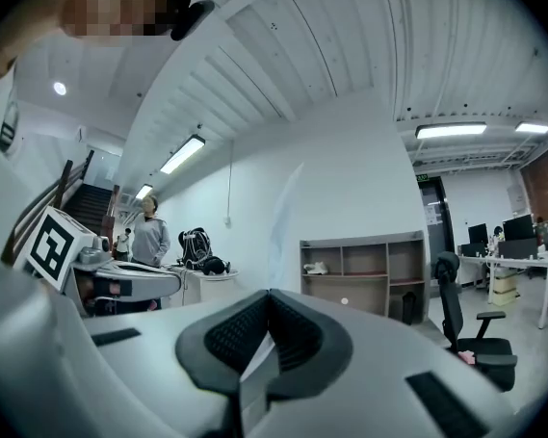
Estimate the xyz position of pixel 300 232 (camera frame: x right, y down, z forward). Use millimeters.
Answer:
(237, 123, 1308)

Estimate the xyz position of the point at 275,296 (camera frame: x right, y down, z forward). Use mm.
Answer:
(1, 55, 97)

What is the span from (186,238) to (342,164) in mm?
1742

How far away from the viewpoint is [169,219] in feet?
9.696

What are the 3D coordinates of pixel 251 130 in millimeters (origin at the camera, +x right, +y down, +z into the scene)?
(-319, -1289, 1917)

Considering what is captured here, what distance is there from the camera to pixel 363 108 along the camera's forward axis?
3.758 ft

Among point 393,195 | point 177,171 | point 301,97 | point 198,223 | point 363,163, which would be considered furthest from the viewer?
point 177,171

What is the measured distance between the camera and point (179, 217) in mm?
2638

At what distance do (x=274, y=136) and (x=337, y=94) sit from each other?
914 millimetres

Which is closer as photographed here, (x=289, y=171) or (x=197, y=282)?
(x=197, y=282)

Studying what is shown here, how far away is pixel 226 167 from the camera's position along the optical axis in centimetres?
204.4

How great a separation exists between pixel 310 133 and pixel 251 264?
1.557 m

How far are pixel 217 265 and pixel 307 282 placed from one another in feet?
2.621

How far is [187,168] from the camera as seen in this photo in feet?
8.992

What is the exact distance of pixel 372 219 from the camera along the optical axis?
1010 millimetres

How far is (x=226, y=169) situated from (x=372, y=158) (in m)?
1.833

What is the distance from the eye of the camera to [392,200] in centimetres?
94.5

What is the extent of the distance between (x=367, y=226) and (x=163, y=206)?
4358 mm

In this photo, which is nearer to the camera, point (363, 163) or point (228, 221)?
point (363, 163)

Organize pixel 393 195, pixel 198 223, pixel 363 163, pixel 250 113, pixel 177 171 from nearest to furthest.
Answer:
pixel 393 195 < pixel 363 163 < pixel 250 113 < pixel 198 223 < pixel 177 171

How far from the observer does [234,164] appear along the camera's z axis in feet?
6.457

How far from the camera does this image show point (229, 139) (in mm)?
2089

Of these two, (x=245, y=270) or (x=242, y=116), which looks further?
(x=242, y=116)
